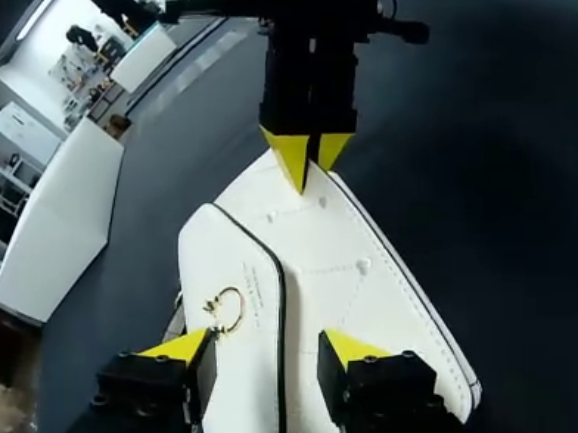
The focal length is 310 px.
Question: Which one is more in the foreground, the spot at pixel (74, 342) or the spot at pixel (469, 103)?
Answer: the spot at pixel (469, 103)

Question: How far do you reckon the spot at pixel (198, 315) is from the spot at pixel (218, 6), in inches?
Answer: 6.7 in

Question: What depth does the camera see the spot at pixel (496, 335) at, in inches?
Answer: 5.1 in

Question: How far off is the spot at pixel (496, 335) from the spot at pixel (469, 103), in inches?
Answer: 7.0 in

